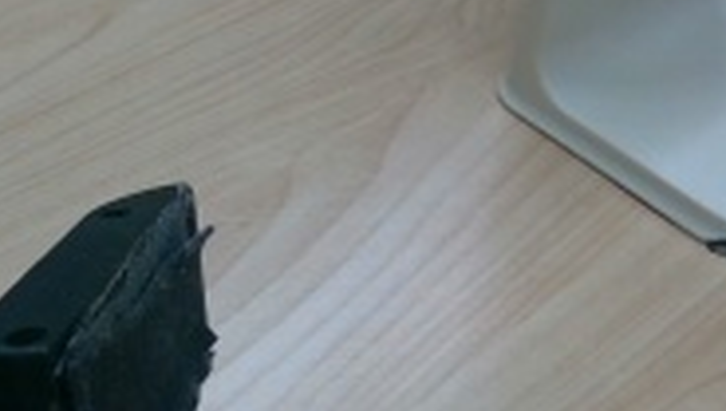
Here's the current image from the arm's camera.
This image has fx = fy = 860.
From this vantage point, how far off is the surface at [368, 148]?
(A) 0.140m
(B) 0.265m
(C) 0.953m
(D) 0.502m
(B) 0.265m
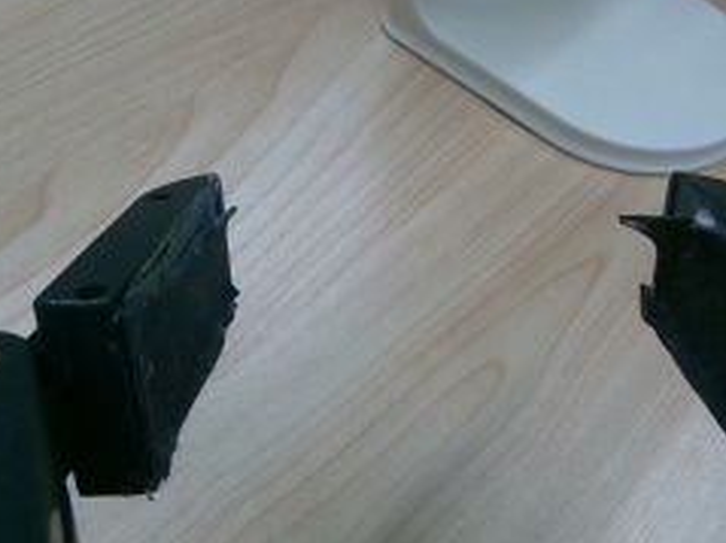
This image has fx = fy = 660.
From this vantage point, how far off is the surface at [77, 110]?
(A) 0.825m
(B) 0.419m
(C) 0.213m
(C) 0.213m
